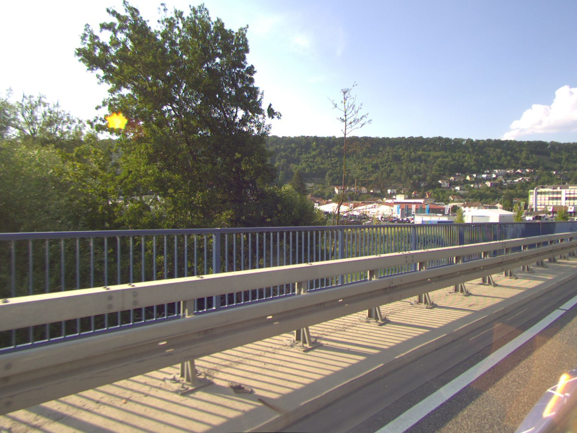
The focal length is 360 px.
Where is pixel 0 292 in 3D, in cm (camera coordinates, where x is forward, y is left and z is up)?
(1221, 1019, -257)

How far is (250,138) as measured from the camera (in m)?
16.7

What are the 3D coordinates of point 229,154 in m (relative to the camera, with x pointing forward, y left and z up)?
(20.92, 3.51, 3.53)

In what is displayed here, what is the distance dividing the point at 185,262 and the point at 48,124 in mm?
31168

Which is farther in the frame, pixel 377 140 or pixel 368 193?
pixel 377 140

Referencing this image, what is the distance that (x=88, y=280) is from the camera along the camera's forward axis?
13555 millimetres

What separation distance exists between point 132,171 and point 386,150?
16.2 meters

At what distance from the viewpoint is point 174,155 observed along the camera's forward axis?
1444 centimetres

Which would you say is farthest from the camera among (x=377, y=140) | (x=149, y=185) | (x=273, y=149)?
(x=377, y=140)

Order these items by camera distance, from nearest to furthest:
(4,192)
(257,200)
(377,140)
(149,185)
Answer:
(149,185)
(4,192)
(257,200)
(377,140)

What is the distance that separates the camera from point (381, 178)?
72.9 feet

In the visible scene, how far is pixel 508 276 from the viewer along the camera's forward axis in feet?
26.6

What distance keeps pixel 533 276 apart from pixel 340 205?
1508 cm

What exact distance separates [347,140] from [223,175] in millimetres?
9061

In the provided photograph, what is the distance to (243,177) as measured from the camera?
18437 millimetres

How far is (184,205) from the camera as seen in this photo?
14357 mm

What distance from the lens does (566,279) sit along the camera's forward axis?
840 cm

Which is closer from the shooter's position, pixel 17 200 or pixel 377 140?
pixel 17 200

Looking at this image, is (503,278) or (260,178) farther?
(260,178)

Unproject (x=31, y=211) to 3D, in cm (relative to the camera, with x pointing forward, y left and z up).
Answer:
(1241, 920, 16)

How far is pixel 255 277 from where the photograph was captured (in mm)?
17338

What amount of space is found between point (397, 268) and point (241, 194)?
1448 centimetres

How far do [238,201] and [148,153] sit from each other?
587 cm
